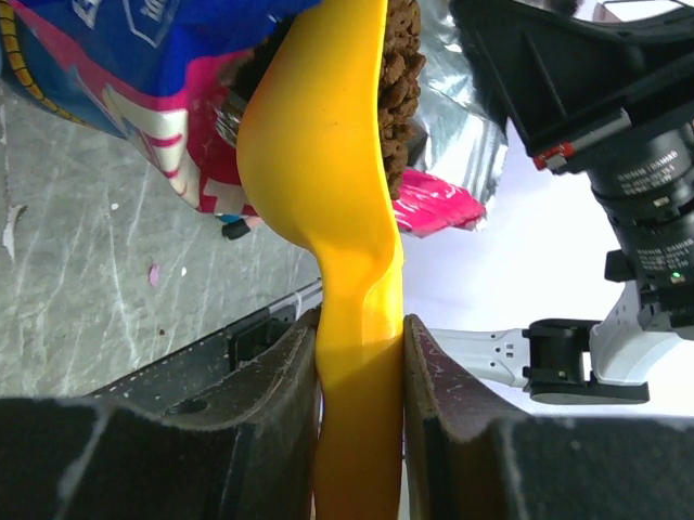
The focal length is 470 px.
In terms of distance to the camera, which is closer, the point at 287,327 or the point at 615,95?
the point at 615,95

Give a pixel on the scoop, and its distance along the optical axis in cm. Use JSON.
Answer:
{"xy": [344, 195], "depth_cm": 11.8}

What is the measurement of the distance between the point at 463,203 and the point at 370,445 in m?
0.127

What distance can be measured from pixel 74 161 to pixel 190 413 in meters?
0.314

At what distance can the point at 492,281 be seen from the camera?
0.824m

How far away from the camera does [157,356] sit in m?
0.424

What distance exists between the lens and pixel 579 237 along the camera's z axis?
2.542 feet

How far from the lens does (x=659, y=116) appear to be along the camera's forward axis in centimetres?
21.0

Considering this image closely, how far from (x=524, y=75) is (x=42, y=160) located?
289 millimetres

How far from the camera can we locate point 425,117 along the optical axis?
220 mm

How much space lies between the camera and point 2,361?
0.933 feet

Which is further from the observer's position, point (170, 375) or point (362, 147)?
point (170, 375)

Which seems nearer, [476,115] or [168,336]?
[476,115]

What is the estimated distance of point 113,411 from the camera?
0.038 meters

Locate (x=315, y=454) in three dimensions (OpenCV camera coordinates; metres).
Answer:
(-0.008, 0.048, 0.115)

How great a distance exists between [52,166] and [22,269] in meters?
0.068

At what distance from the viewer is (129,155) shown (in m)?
0.378

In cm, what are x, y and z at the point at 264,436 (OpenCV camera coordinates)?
(-1.2, 2.5, 6.8)
